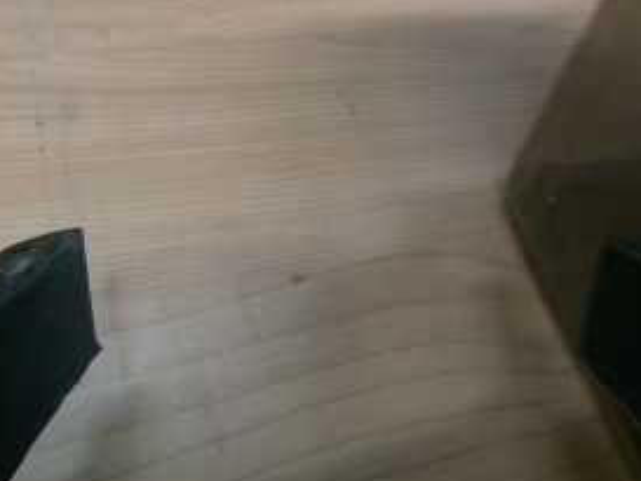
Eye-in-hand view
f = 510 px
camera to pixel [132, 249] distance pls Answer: about 5.0 inches
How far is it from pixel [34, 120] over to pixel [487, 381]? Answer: about 5.7 inches
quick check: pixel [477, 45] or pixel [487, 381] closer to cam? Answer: pixel [487, 381]
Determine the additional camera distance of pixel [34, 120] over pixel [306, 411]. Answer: about 1.3 inches
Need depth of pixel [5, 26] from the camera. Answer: about 6.6 inches
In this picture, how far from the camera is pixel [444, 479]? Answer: about 4.4 inches
